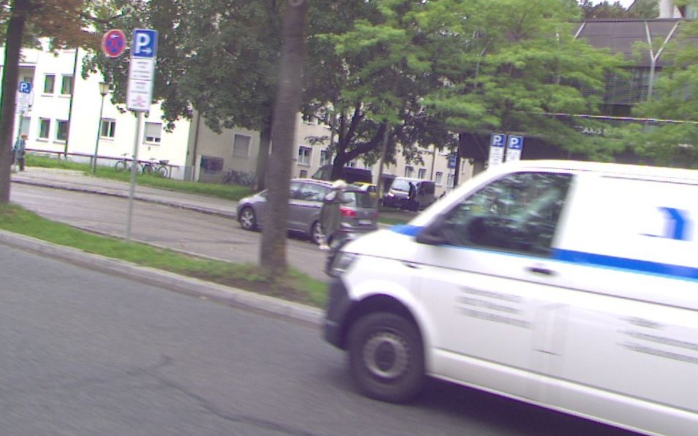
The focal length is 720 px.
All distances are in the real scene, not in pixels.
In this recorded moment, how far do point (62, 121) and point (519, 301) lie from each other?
4952 cm

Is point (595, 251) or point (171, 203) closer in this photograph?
point (595, 251)

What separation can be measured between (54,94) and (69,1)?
129ft

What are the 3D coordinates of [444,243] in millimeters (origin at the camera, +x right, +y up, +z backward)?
(691, -178, -5179)

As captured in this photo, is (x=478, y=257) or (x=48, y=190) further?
(x=48, y=190)

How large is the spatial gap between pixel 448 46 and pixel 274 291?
743 inches

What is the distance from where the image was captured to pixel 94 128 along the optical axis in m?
47.4

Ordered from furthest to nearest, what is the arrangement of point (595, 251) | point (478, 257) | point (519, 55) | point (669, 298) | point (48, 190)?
point (48, 190) → point (519, 55) → point (478, 257) → point (595, 251) → point (669, 298)

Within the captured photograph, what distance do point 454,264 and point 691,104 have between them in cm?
1780

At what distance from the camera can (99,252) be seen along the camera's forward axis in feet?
36.4

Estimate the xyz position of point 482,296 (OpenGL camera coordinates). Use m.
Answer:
(0.94, -0.53, -5.00)

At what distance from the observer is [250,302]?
891cm

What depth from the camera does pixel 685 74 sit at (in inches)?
774

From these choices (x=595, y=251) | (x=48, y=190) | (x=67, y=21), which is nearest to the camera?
(x=595, y=251)

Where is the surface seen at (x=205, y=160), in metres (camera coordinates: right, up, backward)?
(-8.36, 3.28, -43.25)

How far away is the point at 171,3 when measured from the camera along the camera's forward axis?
90.2ft

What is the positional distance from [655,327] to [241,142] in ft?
142

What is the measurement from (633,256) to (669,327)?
48cm

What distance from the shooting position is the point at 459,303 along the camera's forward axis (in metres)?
5.11

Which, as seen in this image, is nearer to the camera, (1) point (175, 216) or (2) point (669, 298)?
(2) point (669, 298)

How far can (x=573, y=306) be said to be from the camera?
4629 millimetres

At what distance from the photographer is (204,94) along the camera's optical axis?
26272 millimetres

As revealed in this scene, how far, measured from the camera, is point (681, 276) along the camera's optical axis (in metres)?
4.33
